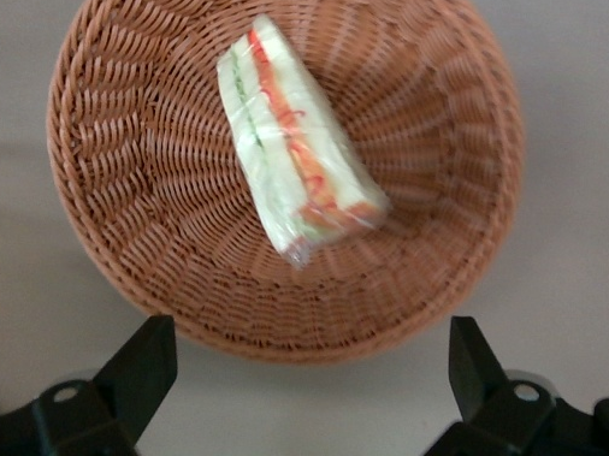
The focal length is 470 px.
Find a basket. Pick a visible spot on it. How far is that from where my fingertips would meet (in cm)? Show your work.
Where the fingertips would meet: pixel (316, 323), depth ≈ 16.3 cm
Basket: pixel (444, 119), depth ≈ 31.6 cm
Forward = object depth - fingertip depth = 31.6 - 16.3 = 15.3 cm
Right of the fingertips ≈ 7.5 cm
Down from the fingertips ≈ -8.9 cm
Distance = sqrt(forward^2 + right^2 + down^2) = sqrt(15.3^2 + 7.5^2 + (-8.9)^2) = 19.2 cm
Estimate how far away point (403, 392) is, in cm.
41.7
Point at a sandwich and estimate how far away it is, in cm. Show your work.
Pixel: (294, 155)
Edges: (240, 167), (331, 112)
Span in pixels = sqrt((331 - 240)^2 + (167 - 112)^2) = 106 px
True span ≈ 5.5 cm
Distance = focal length * true span / span in pixels = 470 * 5.5 / 106 = 24.4 cm
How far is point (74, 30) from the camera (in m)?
0.263
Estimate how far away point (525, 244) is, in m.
0.362
